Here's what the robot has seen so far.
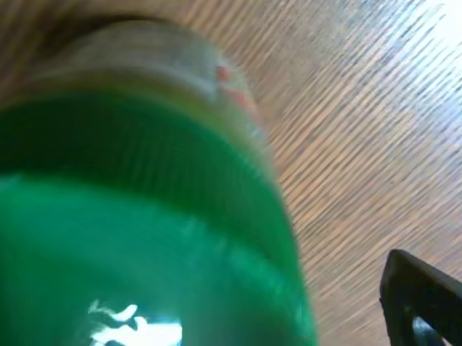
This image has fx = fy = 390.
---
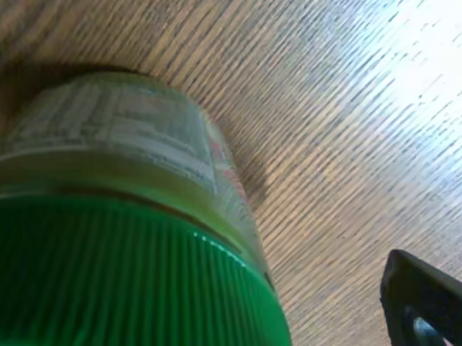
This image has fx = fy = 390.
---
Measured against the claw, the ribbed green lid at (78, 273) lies left.
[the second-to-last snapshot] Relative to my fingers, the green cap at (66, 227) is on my left.
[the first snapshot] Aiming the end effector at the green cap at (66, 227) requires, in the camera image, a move up.
